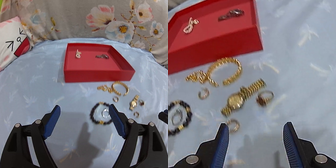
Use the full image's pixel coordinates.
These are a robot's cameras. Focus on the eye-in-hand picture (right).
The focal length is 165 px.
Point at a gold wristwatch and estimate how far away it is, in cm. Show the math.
Location: (243, 97)
Endpoints: (221, 113), (261, 79)
Apparent span = √((261 − 221)² + (113 − 79)²) = 52 px
True span ≈ 7.3 cm
Depth = focal length × true span ÷ apparent span = 165 × 7.3 ÷ 52 = 23.2 cm
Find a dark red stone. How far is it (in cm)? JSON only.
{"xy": [264, 98], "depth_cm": 20.8}
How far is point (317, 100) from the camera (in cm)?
18.9
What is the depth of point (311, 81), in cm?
21.0
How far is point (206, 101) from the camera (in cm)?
23.3
